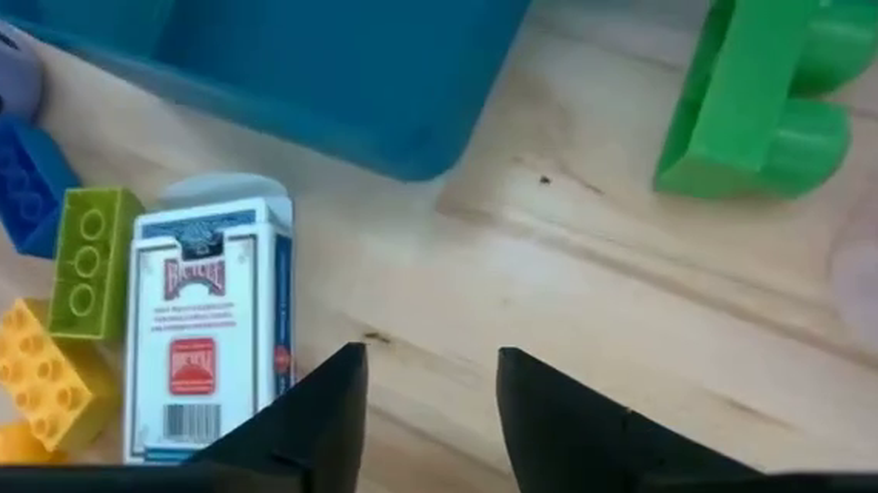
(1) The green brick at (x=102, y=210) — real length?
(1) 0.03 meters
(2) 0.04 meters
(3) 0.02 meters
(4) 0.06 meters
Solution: 4
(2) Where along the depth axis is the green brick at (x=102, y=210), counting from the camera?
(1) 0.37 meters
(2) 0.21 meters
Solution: 2
